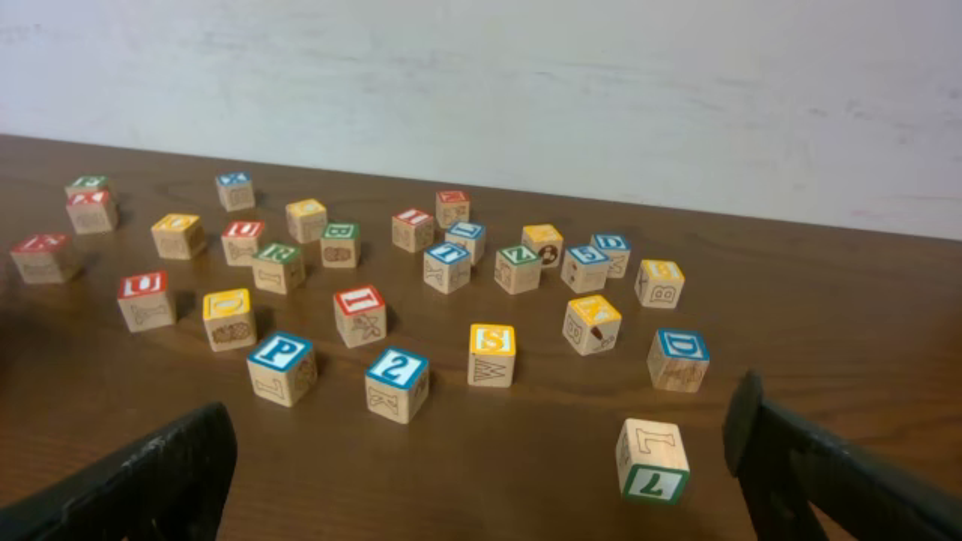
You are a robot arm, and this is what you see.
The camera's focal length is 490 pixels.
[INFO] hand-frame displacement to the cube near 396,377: left 0.049 m / down 0.109 m / forward 0.165 m
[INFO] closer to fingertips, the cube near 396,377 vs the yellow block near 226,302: the cube
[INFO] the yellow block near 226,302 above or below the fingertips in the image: above
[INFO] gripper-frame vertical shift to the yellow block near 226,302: down 0.092 m
